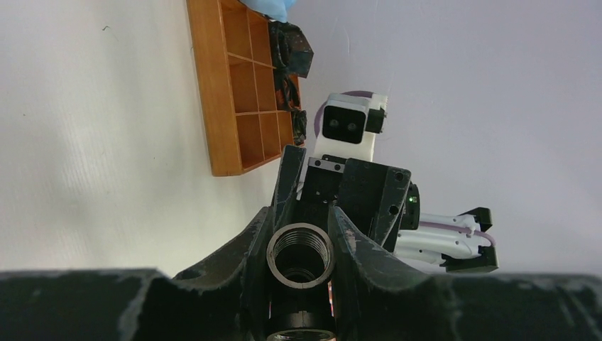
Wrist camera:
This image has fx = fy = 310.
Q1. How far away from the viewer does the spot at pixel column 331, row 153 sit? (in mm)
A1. It's 314 mm away.

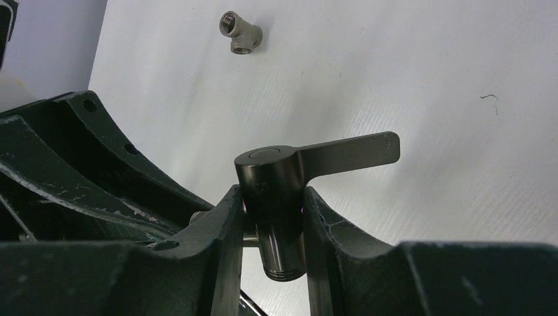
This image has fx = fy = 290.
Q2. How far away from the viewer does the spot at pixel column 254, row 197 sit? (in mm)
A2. It's 130 mm away.

